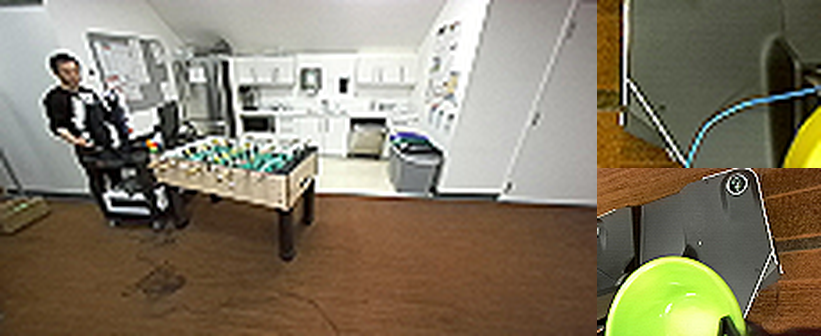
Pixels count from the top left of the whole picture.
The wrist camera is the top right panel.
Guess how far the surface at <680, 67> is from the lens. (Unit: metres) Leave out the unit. 0.419
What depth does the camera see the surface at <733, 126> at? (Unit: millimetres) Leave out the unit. 419
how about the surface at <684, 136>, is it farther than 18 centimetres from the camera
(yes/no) Yes
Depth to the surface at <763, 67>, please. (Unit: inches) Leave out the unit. 16.9
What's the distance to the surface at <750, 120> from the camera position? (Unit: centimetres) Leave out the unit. 42.1
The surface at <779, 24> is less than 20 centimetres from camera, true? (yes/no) No
